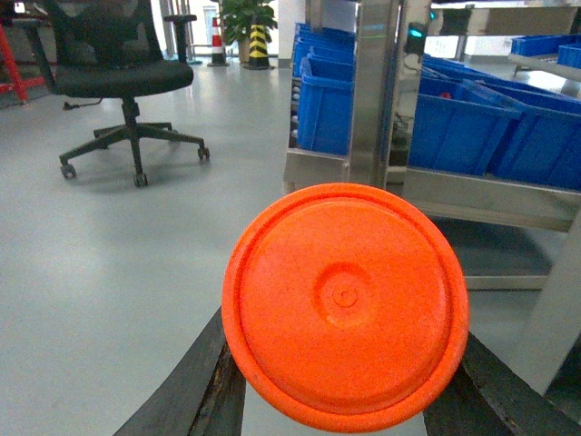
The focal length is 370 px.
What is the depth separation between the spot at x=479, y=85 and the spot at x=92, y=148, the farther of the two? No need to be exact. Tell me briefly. Depth difference is 64 cm.
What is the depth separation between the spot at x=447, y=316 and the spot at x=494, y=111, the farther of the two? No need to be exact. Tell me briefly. Depth difference is 71 cm.
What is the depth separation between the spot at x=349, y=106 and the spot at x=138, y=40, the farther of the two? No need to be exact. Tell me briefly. Depth difference is 90 cm.
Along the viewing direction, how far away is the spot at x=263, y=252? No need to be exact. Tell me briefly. 7 cm.
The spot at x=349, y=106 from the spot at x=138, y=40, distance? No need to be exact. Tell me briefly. 138 cm
